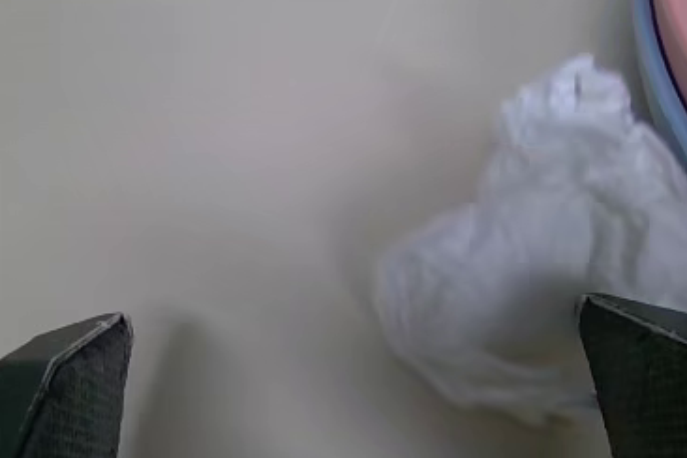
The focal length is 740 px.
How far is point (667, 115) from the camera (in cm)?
11.6
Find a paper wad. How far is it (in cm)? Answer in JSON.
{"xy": [545, 293], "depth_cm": 10.7}
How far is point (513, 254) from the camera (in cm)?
10.6
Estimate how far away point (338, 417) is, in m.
0.115
